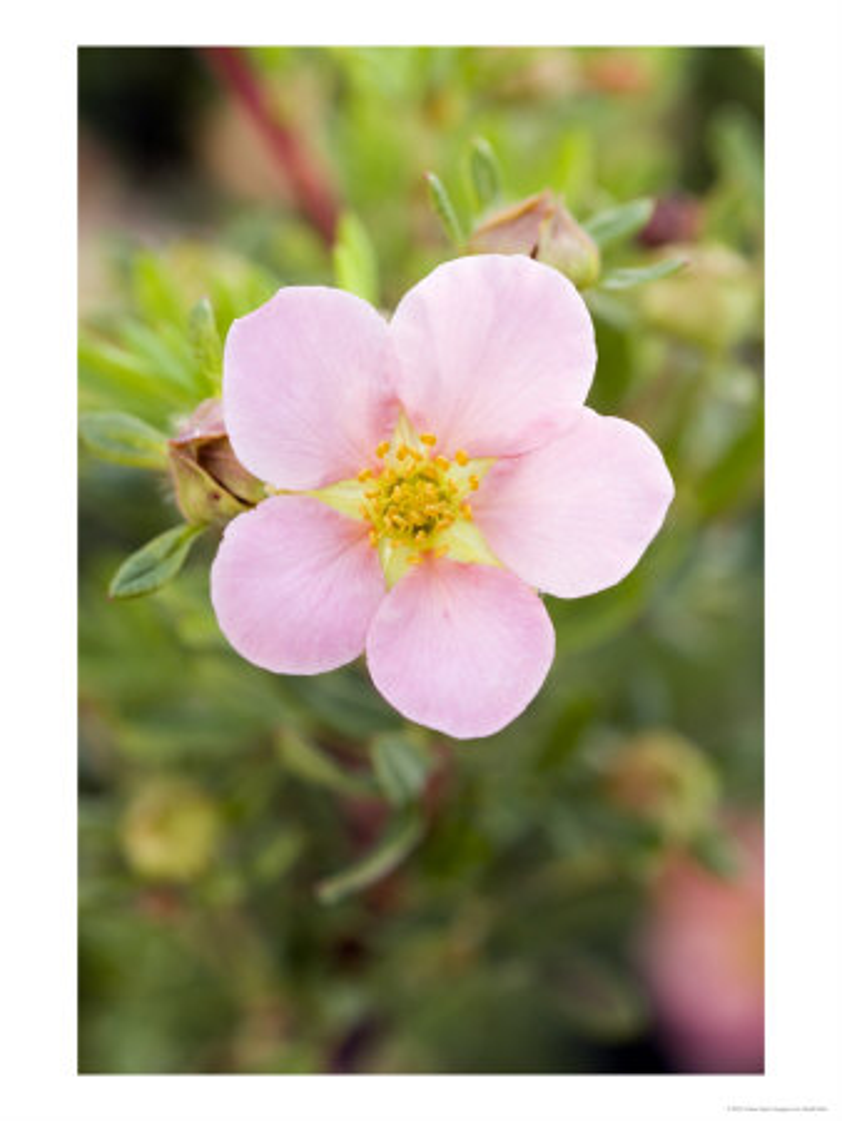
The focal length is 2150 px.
Would you say the pink flower at pixel (x=427, y=484) is wider than 6 cm? Write 1 for yes and 0 for no. 0
Set the gripper width for the flower petal at pixel (x=491, y=354): how wide is it? I'd put it at 1.3 cm.
Measure how far the pink flower at pixel (x=427, y=484) and the flower bud at pixel (x=541, y=237) are from each other. Looks like 1.8 cm.
Which object has the greater depth, the flower petal at pixel (x=491, y=354) or the red stem at pixel (x=277, y=138)? Probably the red stem.
Can you estimate how far the narrow green leaflet at pixel (x=374, y=860) is from the flower petal at pixel (x=491, y=354)? Close to 4.4 cm.
